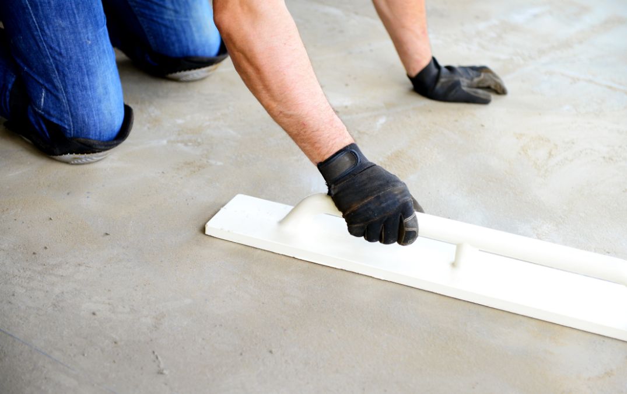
Query: Kindly provide the distance between the glove cuff at (343, 164) and the black work glove at (370, 198).
(A) 6cm
(B) 1cm
(C) 3cm
(D) 2cm
Result: A
Query: Depth estimate for the black work glove at (370, 198), please.
(A) 194cm
(B) 128cm
Result: B
Query: The point at (557, 297) or the point at (233, 103), farther from camera?
(A) the point at (233, 103)
(B) the point at (557, 297)
Result: A
Query: camera to the glove cuff at (343, 164) distance pls
(A) 130cm
(B) 273cm
(C) 62cm
(D) 30cm
Result: A
Query: Please tell me the depth of the glove finger at (407, 226) as seen from the camera.
(A) 129cm
(B) 78cm
(C) 47cm
(D) 28cm
Result: A
Query: Give the depth of the point at (197, 220) relative to the camera.
(A) 145cm
(B) 69cm
(C) 33cm
(D) 15cm
Result: A
Query: how far away is the point at (248, 49) from the camera in this shot
(A) 127cm
(B) 69cm
Result: A
